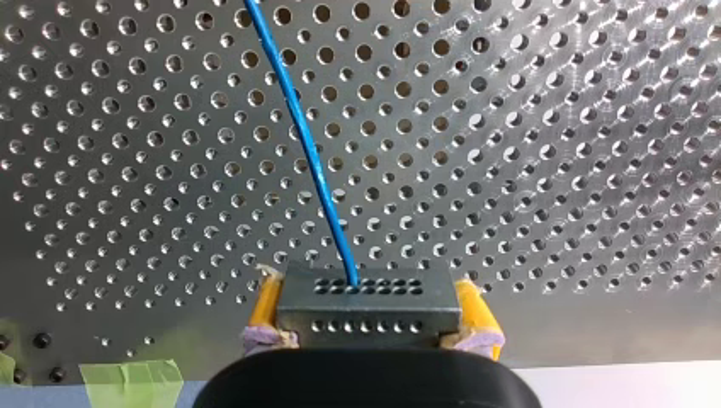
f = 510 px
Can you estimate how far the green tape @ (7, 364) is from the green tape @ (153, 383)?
10.1 centimetres
